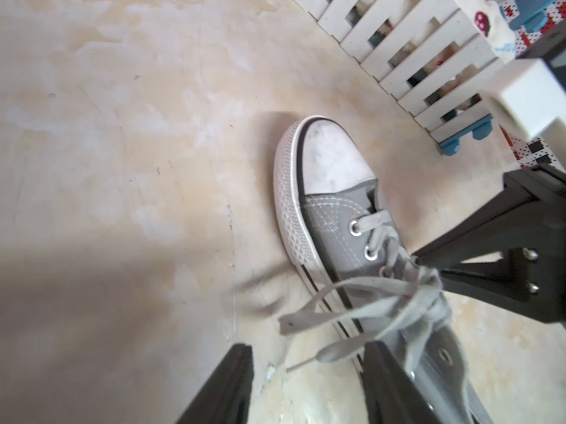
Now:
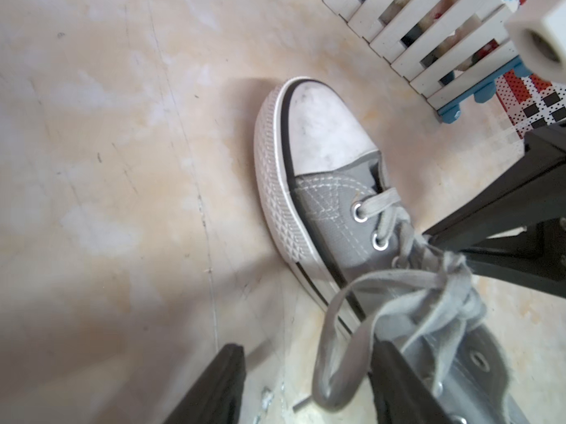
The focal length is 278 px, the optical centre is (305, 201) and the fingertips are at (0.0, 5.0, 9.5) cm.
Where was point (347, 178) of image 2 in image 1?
[347, 199]
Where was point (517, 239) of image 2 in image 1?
[492, 265]
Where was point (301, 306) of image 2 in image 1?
[303, 300]
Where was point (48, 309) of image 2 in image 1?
[120, 279]
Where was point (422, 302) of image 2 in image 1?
[394, 305]
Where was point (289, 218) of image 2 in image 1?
[298, 228]
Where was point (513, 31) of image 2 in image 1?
[484, 96]
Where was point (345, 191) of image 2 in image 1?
[344, 210]
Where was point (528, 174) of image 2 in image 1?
[499, 209]
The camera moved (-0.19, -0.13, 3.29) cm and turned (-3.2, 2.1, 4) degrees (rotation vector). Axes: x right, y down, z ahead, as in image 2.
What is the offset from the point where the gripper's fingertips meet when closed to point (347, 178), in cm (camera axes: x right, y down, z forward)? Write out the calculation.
In image 1: (347, 199)
Lens distortion: small
Corrected for the turn = (347, 199) rotated by (3.2, -2.1, -4) degrees = (336, 181)
Disparity in x = 336 - 347 = -11 px
Pixels from centre = 336 - 305 = 31 px
Depth = (focal length × move right - pixels from centre × move ahead) / disparity = (278 × (-0.19) - 31 × 3.29) / (-11) = (-52.82 - 101.99) / (-11) = -154.81 / (-11) = 14.1 cm
Right of the camera = (x - centre x) × depth / focal length = (347 - 305) × 14.1 / 278 = 2.1 cm
Down from the camera = (y - centre y) × depth / focal length = (178 - 201) × 14.1 / 278 = -1.2 cm
From the fingertips = (right, down, depth) - fingertips = (2.1, -1.2, 14.1) - (0.0, 5.0, 9.5) = (2.1, -6.2, 4.6) cm
Between the fingers? no
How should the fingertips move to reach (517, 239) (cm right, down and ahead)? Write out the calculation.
In image 1: (492, 265)
Lens distortion: small
Corrected for the turn = (492, 265) rotated by (3.2, -2.1, -4) degrees = (479, 235)
Disparity in x = 479 - 517 = -38 px
Pixels from centre = 479 - 305 = 174 px
Depth = (focal length × move right - pixels from centre × move ahead) / disparity = (278 × (-0.19) - 174 × 3.29) / (-38) = (-52.82 - 572.46) / (-38) = -625.28 / (-38) = 16.5 cm
Right of the camera = (x - centre x) × depth / focal length = (517 - 305) × 16.5 / 278 = 12.6 cm
Down from the camera = (y - centre y) × depth / focal length = (239 - 201) × 16.5 / 278 = 2.3 cm
From the fingertips = (right, down, depth) - fingertips = (12.6, 2.3, 16.5) - (0.0, 5.0, 9.5) = (12.6, -2.7, 7.0) cm
Between the fingers? no
